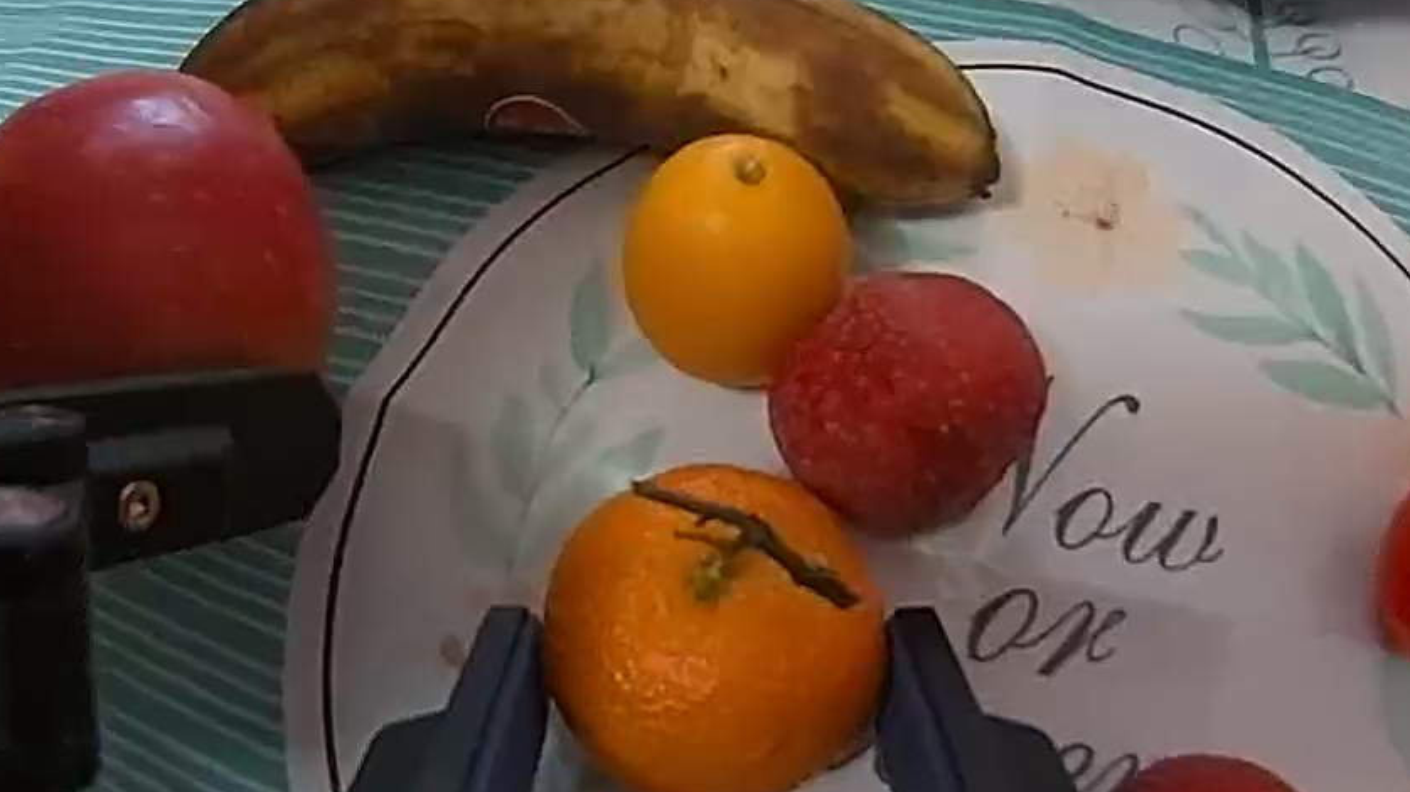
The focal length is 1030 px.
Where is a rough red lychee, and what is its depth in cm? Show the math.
Location: (905, 400)
Edge pixels: (817, 321), (1003, 478)
Size in the image = sqrt((1003 - 817)**2 + (478 - 321)**2) = 243 px
Real size ~ 2.9 cm
Depth = focal length * real size / size in the image = 1030 * 2.9 / 243 = 12.3 cm
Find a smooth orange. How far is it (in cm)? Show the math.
Location: (737, 262)
Edge pixels: (652, 347), (808, 161)
Size in the image = sqrt((808 - 652)**2 + (347 - 161)**2) = 243 px
Real size ~ 3.2 cm
Depth = focal length * real size / size in the image = 1030 * 3.2 / 243 = 13.6 cm
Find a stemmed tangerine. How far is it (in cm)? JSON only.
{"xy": [716, 636], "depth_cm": 10.1}
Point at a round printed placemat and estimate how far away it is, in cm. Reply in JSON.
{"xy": [1297, 287], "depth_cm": 15.1}
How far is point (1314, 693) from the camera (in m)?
0.121
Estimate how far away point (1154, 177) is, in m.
0.163
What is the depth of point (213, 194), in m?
0.115
